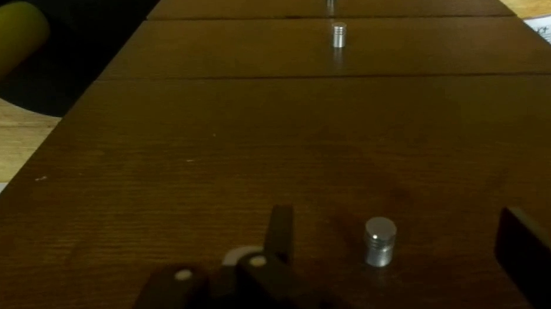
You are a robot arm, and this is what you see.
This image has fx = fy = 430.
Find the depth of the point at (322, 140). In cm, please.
The point at (322, 140) sits about 24.2 cm away.

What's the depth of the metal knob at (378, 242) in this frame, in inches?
The metal knob at (378, 242) sits about 6.3 in away.

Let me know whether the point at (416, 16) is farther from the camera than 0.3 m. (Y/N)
Y

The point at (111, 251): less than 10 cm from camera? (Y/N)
N

